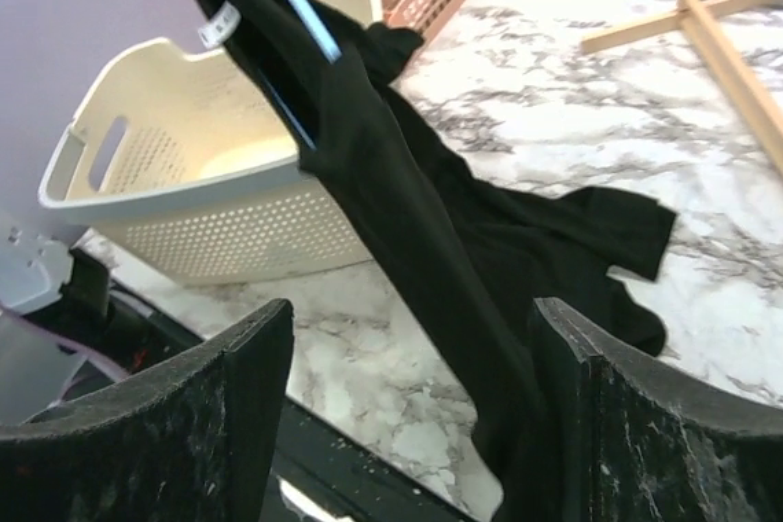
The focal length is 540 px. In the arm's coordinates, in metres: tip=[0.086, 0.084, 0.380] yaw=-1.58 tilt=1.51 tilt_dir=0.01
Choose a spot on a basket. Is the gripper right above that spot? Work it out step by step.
Basket: at (203, 194)
Where the gripper would land: (547, 517)
Error right in the picture ≈ -0.262 m
Error up in the picture ≈ 0.256 m
Picture right, in the arm's axes = (cos(yaw), sin(yaw)) = (cos(-1.58), sin(-1.58)) = (-0.009, -1.000)
Picture up, in the arm's axes = (-sin(yaw), cos(yaw)) = (1.000, -0.009)
Move = error right × picture right + error up × picture up = -0.262 × (-0.009, -1.000) + 0.256 × (1.000, -0.009) = (0.258, 0.260) m
New position = tip + move = (0.086, 0.084) + (0.258, 0.260) = (0.344, 0.344) m
Distance to move = √(0.258² + 0.260²) = 0.366 m
Lined up (within 0.02 m)? 0.366 ≥ 0.02, so no
